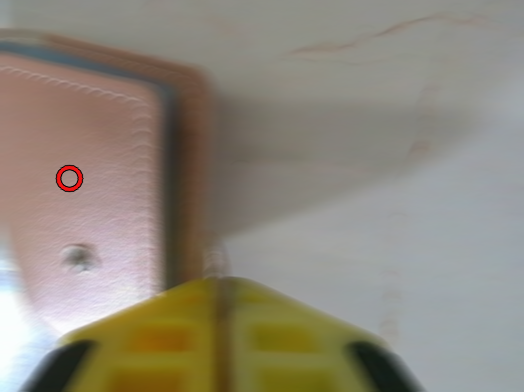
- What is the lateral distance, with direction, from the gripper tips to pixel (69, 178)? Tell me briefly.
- It comes to 0.038 m left.
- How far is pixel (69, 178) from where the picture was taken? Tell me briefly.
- Maybe 0.098 m.
